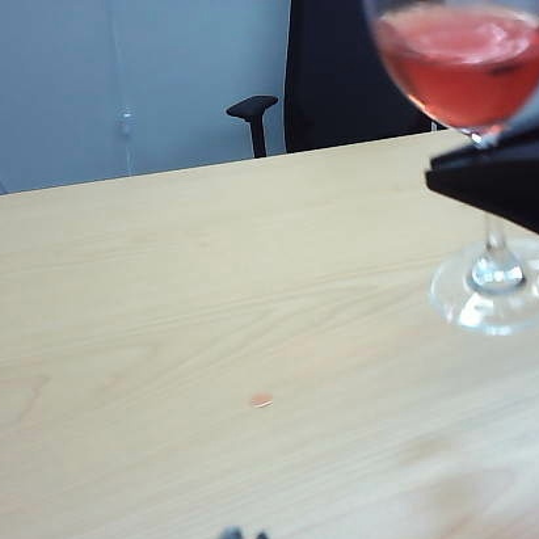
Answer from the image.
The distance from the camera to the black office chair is one hundred seventy-eight centimetres.
